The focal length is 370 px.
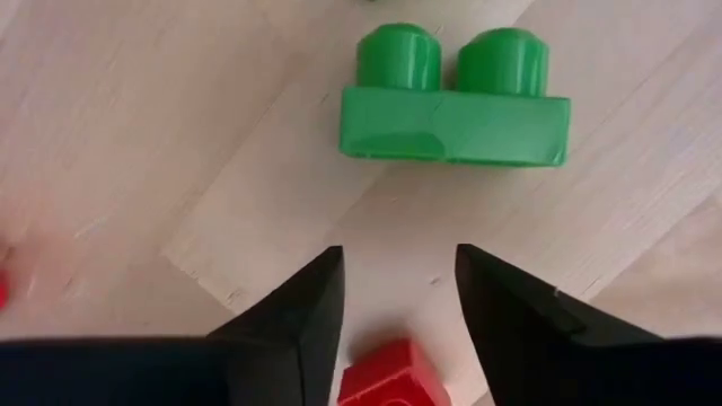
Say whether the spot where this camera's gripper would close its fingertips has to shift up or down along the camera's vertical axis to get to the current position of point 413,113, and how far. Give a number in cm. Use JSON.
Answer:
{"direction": "up", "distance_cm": 4.4}

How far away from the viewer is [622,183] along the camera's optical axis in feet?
0.44

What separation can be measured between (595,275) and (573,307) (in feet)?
0.29

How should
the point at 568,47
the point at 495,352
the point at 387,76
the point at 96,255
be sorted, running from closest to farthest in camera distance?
1. the point at 495,352
2. the point at 387,76
3. the point at 568,47
4. the point at 96,255

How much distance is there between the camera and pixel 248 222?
14.4cm

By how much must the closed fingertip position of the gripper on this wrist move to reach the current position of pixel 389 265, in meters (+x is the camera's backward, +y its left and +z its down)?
(-0.034, -0.004, 0.006)

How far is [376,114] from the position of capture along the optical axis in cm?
10.2

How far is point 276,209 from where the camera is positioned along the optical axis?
0.466 feet

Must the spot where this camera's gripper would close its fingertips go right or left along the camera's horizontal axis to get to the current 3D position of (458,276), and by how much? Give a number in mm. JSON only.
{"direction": "right", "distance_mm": 19}

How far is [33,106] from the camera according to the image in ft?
0.46

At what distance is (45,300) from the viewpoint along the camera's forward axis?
15.5 cm

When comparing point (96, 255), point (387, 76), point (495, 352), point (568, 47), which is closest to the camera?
point (495, 352)

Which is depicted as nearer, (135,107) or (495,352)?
(495,352)

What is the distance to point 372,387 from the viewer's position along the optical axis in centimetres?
13.2

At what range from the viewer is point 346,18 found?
0.423 feet

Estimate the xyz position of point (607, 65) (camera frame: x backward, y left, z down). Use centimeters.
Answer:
(-12.7, -8.9, -4.8)

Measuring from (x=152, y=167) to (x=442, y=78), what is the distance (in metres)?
0.12

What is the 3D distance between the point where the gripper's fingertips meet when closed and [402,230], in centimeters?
3.4

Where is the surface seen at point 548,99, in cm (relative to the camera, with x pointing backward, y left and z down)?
(-10.1, -5.4, -2.9)

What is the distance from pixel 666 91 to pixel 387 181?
0.10 metres

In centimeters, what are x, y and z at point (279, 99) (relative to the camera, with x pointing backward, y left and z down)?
(-13.5, 2.7, -3.8)

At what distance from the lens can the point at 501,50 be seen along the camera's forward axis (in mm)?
104

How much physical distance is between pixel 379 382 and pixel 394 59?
0.11 metres

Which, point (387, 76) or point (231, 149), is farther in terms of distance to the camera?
point (231, 149)

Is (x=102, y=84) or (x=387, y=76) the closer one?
(x=387, y=76)

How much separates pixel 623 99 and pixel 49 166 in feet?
0.72
